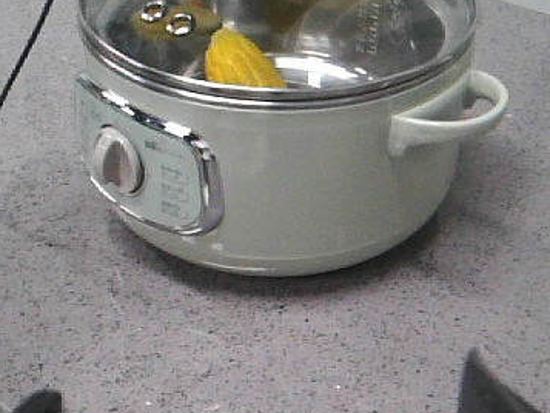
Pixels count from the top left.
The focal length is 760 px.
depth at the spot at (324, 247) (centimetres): 43.1
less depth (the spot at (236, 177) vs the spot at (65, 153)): spot at (236, 177)
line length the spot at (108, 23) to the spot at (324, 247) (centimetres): 19.1
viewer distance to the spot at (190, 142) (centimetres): 39.0
